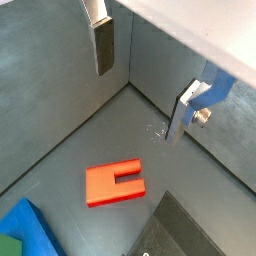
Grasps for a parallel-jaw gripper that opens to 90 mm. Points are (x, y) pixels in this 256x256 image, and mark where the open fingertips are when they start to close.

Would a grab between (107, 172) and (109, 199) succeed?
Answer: No

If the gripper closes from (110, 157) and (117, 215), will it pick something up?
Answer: Yes

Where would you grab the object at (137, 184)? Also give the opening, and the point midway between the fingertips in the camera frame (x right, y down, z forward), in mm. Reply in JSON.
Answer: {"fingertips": [[112, 160], [118, 210]], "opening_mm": 73, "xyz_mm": [-18, 76, 288]}

